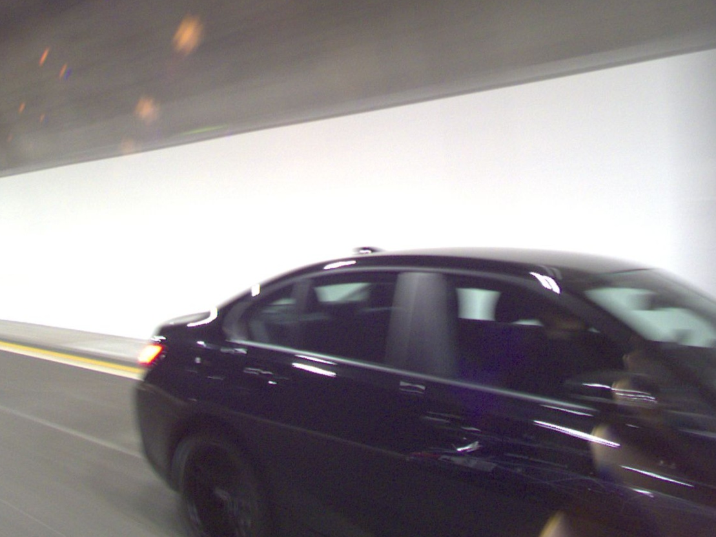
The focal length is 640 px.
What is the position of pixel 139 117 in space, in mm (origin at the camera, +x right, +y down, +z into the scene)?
(-3417, -2284, 9736)

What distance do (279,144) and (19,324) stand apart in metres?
7.77

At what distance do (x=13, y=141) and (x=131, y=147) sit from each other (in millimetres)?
3746

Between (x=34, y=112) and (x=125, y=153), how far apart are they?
2448 mm

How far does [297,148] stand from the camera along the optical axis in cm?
820

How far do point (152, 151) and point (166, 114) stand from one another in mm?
820

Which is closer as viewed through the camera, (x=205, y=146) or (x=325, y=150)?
(x=325, y=150)

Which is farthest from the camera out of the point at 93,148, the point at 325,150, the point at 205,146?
the point at 93,148

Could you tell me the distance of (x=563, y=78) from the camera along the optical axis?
612 centimetres

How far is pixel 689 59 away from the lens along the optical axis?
5513 mm

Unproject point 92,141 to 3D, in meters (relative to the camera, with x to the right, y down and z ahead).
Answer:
(-4.60, -2.13, 10.75)

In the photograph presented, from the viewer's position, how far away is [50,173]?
11912mm

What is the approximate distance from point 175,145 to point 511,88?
17.4 ft

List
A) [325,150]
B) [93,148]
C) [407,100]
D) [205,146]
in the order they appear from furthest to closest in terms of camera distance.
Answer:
[93,148] > [205,146] > [325,150] > [407,100]

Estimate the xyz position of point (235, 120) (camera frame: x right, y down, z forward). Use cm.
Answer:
(-170, -199, 870)

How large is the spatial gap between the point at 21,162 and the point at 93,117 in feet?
10.2

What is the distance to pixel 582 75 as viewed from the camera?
19.8 feet

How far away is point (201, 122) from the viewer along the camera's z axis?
9103 millimetres

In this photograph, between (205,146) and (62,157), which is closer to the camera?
(205,146)

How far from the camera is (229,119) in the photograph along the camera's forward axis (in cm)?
870

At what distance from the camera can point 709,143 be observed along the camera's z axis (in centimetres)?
561

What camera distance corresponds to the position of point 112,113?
10.1 m
